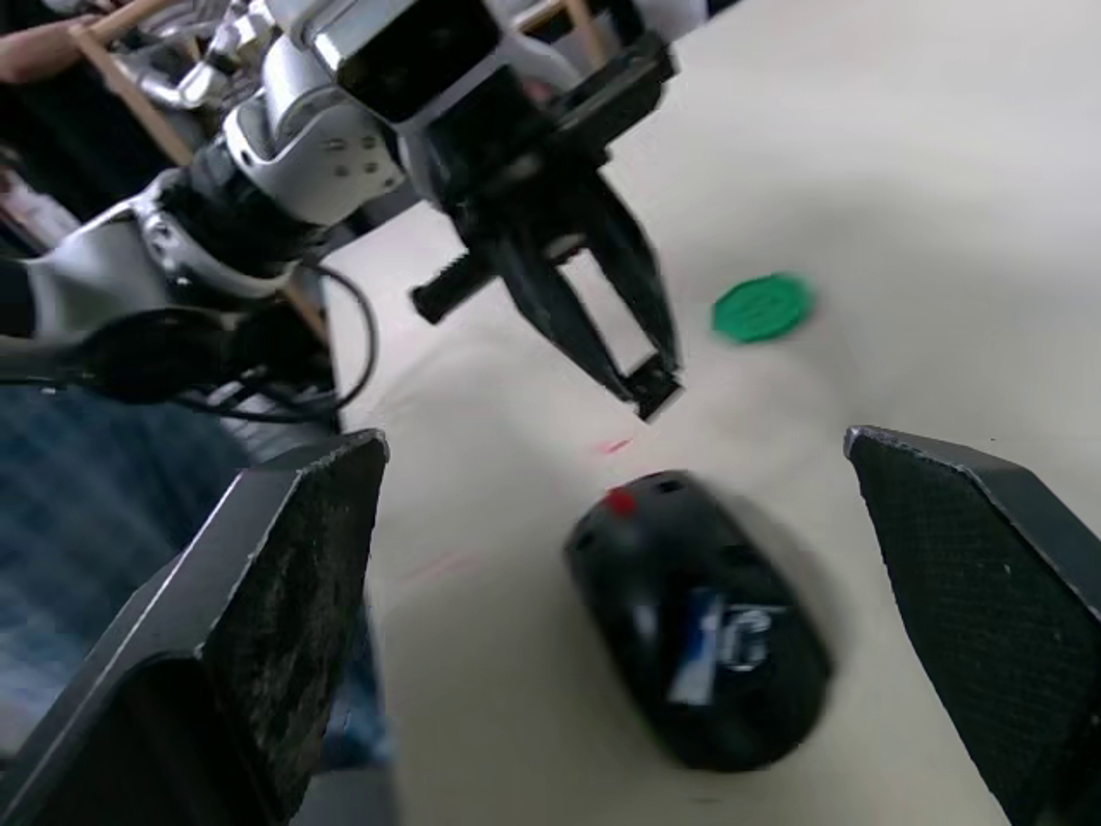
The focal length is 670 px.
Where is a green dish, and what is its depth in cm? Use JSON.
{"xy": [757, 307], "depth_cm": 31.7}
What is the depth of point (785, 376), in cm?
28.3
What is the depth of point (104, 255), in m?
0.298
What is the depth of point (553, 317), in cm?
18.9
